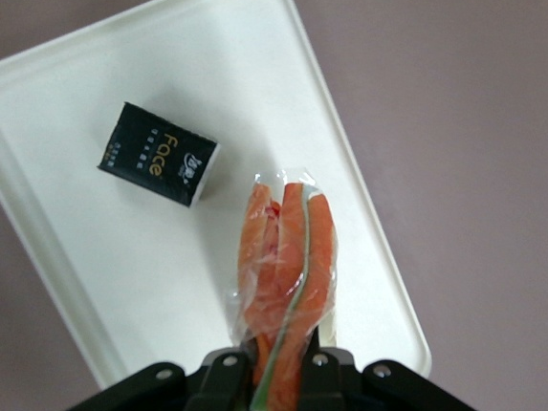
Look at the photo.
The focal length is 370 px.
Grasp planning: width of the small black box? 5.0 centimeters
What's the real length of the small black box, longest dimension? 7.3 centimeters
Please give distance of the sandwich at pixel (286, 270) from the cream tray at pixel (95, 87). 24.8 centimeters
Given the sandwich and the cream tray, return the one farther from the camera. the cream tray
